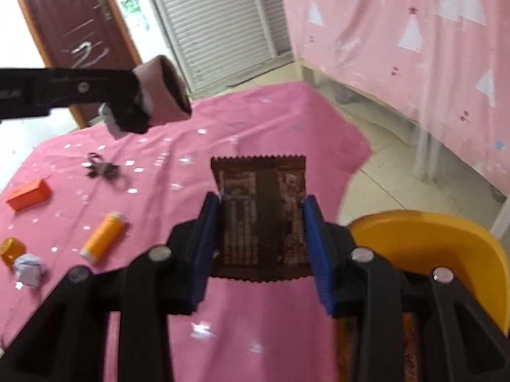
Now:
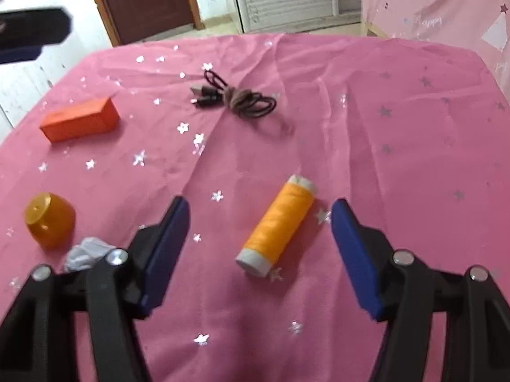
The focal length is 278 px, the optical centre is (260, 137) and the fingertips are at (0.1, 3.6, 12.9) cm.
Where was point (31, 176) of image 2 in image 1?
[4, 233]
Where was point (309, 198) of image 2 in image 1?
[119, 222]
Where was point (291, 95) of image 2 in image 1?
[137, 161]
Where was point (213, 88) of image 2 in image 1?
[93, 164]
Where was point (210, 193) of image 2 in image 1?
[83, 226]
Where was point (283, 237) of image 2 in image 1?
[101, 243]
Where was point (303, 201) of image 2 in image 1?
[114, 224]
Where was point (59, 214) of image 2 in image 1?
[17, 249]
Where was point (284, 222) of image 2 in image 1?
[101, 235]
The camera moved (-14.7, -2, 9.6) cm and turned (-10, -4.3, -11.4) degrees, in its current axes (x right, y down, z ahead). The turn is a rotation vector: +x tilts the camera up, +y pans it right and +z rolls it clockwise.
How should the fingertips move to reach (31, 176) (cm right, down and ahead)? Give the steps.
Same point in image 1: (4, 233)
Lens distortion: too large to triangulate
Depth by eye ≈ 20.2 cm
Right of the camera ≈ -22.8 cm
Down from the camera ≈ 3.8 cm
From the fingertips = (right, down, depth) − fingertips = (-22.8, 3.8, 20.2) − (0.1, 3.6, 12.9) = (-22.9, 0.2, 7.3) cm
Is that point where the fingertips would close? no
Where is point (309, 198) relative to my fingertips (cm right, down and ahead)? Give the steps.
Same point in image 1: (119, 222)
Lens distortion: too large to triangulate
Depth by eye ≈ 14.3 cm
Right of the camera = (x − centre x) × depth ÷ focal length = (309 − 260) × 14.3 ÷ 278 = 2.5 cm
Down from the camera = (y − centre y) × depth ÷ focal length = (198 − 137) × 14.3 ÷ 278 = 3.1 cm
From the fingertips = (right, down, depth) − fingertips = (2.5, 3.1, 14.3) − (0.1, 3.6, 12.9) = (2.4, -0.5, 1.4) cm
Is that point where the fingertips would close? maybe
